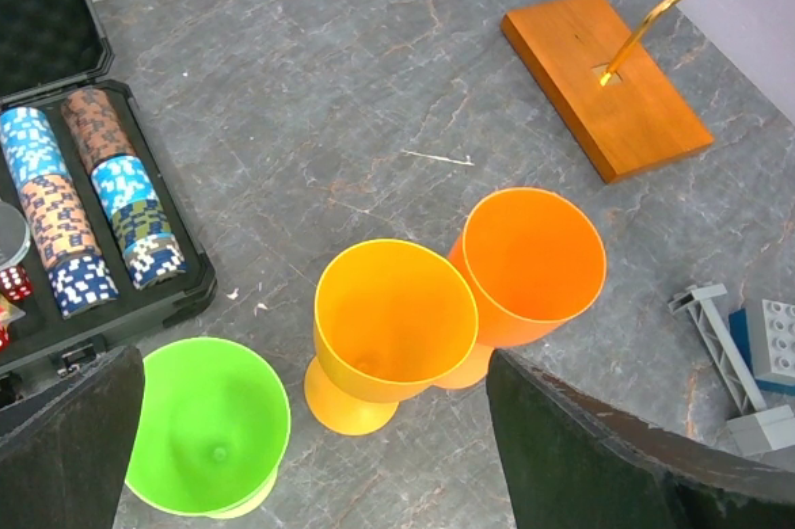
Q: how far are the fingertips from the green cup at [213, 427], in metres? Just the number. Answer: 0.229
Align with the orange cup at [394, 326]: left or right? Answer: right
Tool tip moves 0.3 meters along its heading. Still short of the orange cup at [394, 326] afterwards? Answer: No
